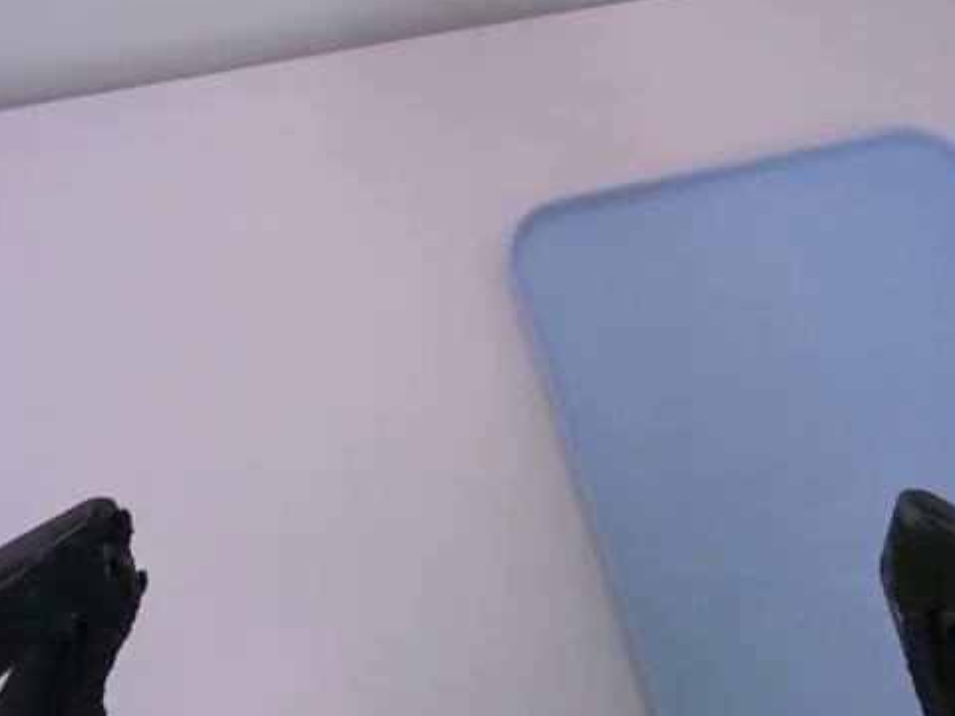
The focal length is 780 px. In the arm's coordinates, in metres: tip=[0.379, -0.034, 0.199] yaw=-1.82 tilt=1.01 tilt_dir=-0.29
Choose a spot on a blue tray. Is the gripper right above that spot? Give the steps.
Blue tray: at (782, 341)
Where the gripper would land: (475, 674)
Gap right in the image ≈ 0.148 m
Gap up in the image ≈ 0.142 m
Image right, in the arm's axes = (cos(yaw), sin(yaw)) = (cos(-1.82), sin(-1.82)) = (-0.247, -0.969)
Image up, in the arm's axes = (-sin(yaw), cos(yaw)) = (0.969, -0.247)
Move = gap right × image right + gap up × image up = 0.148 × (-0.247, -0.969) + 0.142 × (0.969, -0.247) = (0.101, -0.178) m
New position = tip + move = (0.379, -0.034) + (0.101, -0.178) = (0.480, -0.212) m
Length of the move = √(0.101² + (-0.178)²) = 0.205 m
Lined up (within 0.02 m)? 0.205 ≥ 0.02, so no
